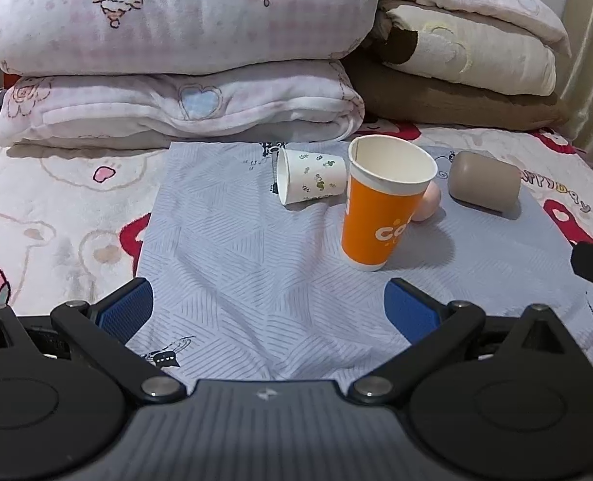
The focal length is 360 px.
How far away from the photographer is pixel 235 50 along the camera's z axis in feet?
1.536

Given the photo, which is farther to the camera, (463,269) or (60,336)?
(463,269)

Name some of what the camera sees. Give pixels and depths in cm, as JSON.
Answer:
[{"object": "grey cloth", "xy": [240, 266], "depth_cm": 39.4}, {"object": "small white patterned cup", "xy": [308, 181], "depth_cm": 44.0}, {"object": "orange paper cup", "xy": [381, 208], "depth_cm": 33.3}]

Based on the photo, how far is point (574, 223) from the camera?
559mm

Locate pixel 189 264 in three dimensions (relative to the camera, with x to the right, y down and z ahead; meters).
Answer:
(-0.116, 0.028, 0.384)

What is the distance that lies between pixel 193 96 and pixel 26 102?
0.921 ft

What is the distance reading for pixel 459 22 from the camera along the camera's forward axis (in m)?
0.582

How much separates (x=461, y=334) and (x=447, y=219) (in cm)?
44.0

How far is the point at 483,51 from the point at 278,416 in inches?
31.28

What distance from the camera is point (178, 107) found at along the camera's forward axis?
510 millimetres

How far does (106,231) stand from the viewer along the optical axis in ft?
1.362

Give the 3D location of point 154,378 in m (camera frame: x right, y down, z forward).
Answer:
(-0.027, 0.028, 0.064)

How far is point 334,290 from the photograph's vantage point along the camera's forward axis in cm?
38.2

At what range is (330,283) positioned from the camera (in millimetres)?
387

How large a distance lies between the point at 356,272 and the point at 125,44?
1.415 ft

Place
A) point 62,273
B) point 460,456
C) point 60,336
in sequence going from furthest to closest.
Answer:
point 62,273
point 60,336
point 460,456

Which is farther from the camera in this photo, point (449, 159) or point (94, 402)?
point (449, 159)

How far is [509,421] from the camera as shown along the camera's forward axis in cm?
5.0
